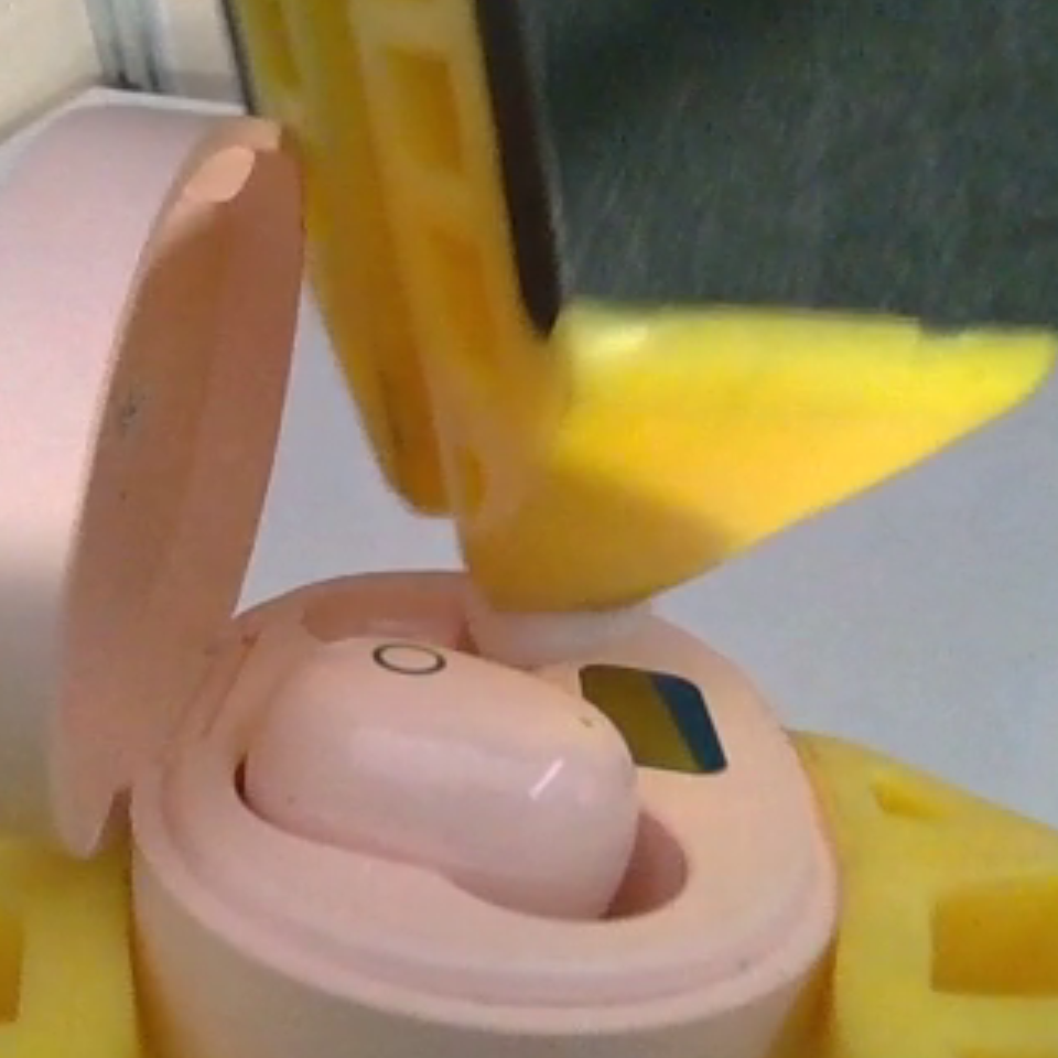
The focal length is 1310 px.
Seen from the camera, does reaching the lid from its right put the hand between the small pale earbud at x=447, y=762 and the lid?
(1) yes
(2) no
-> (1) yes
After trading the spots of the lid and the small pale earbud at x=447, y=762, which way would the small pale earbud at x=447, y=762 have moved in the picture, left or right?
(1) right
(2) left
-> (2) left
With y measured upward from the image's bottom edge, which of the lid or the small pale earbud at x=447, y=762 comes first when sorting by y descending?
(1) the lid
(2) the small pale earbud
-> (1) the lid
